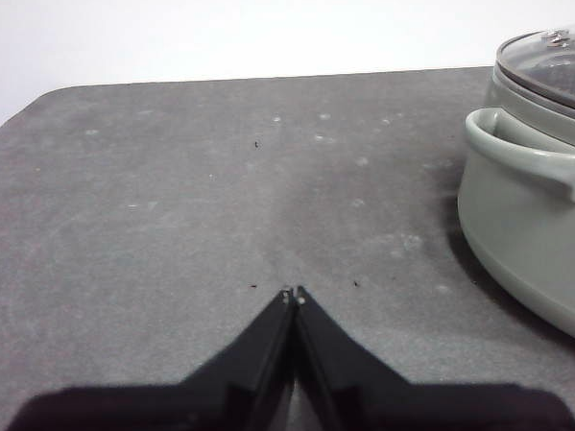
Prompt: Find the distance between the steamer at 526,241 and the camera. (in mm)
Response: Its depth is about 244 mm.

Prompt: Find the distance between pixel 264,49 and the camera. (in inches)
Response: Estimated at 29 in.

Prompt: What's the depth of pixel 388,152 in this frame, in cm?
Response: Maybe 49 cm.

